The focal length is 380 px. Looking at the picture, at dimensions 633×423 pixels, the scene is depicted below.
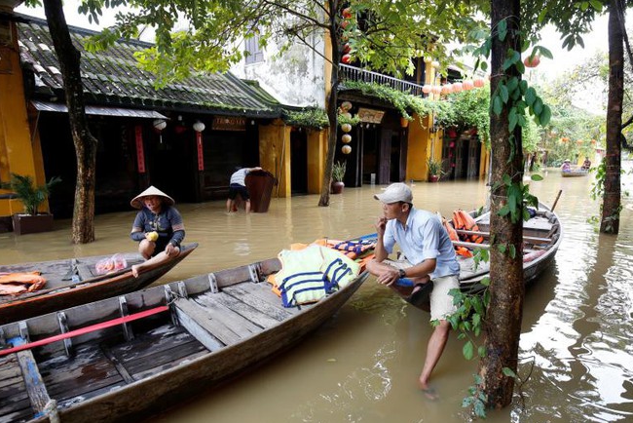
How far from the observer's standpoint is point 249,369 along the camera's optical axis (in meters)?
3.11

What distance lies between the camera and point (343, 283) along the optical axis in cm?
388

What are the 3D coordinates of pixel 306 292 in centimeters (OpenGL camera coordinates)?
(-10, -80, -373)

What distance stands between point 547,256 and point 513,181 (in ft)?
9.66

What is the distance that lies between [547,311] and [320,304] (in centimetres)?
290

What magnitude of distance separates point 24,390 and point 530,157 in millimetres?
31382

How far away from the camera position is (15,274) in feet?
13.6

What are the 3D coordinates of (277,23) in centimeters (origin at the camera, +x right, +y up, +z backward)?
(-118, 560, -1133)

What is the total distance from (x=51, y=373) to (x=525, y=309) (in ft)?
15.6

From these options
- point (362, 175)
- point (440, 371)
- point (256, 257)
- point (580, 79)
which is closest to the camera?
point (440, 371)

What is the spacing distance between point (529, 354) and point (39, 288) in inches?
194

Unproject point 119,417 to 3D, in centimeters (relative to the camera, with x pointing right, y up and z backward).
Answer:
(-119, -125, -229)

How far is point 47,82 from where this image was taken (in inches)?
295

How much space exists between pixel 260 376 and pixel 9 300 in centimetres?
253

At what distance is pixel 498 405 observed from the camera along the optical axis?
2.66 meters

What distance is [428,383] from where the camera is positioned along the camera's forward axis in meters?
3.12

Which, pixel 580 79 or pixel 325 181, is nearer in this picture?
pixel 325 181

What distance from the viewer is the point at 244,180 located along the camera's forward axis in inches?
392

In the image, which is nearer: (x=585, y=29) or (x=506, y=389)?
(x=506, y=389)

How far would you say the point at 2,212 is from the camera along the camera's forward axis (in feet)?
24.5

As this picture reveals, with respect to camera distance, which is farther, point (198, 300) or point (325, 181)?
point (325, 181)

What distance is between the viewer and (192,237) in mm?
7611

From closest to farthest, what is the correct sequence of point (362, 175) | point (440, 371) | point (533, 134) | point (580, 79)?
point (440, 371)
point (580, 79)
point (362, 175)
point (533, 134)
